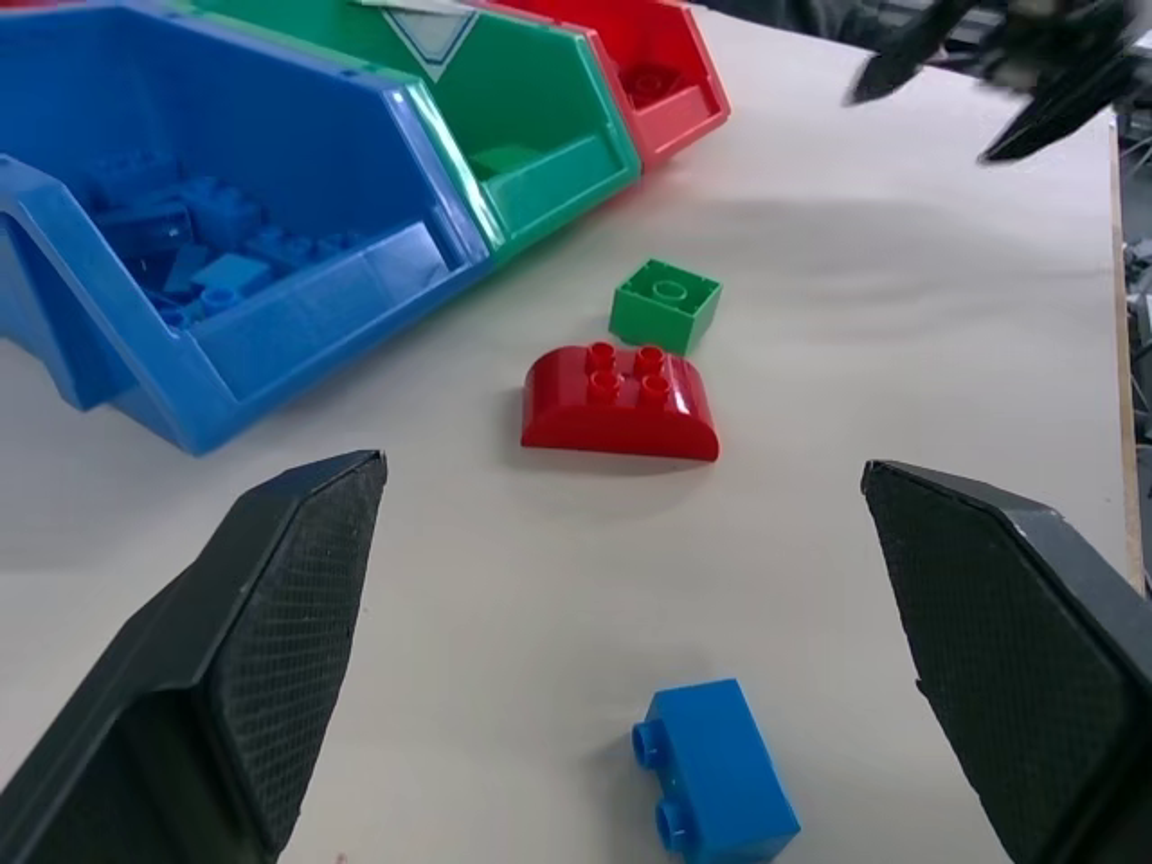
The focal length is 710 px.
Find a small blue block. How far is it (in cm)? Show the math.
Position in the image: (225, 216)
Edge pixels: (196, 238), (235, 189)
Apparent size = sqrt((235 - 196)^2 + (238 - 189)^2) = 63 px
Physical size ≈ 2.5 cm
Depth = focal length * physical size / apparent size = 710 * 2.5 / 63 = 28.2 cm
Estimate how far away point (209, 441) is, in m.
0.174
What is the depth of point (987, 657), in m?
0.073
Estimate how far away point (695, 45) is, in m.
0.400
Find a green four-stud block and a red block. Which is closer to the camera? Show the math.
Green four-stud block: at (666, 306), depth ≈ 25.9 cm
Red block: at (602, 396), depth ≈ 21.4 cm
Comparison: 21.4 < 25.9
Closer: red block
